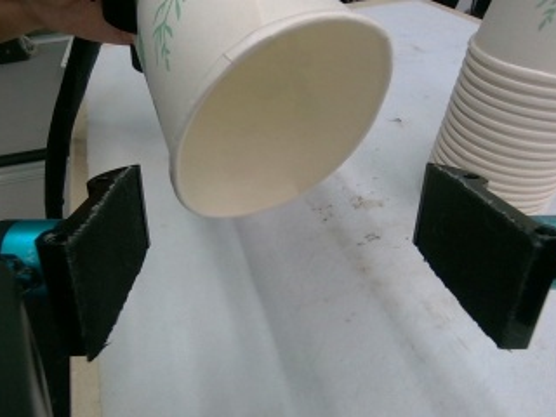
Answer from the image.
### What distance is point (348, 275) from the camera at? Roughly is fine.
Maybe 21cm.

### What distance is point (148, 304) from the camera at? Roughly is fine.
Maybe 20cm.

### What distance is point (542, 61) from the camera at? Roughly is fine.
Maybe 17cm.

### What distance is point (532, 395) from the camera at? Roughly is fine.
Maybe 17cm.

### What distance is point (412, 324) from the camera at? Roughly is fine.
Maybe 19cm.

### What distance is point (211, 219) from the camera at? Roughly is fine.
Maybe 24cm.

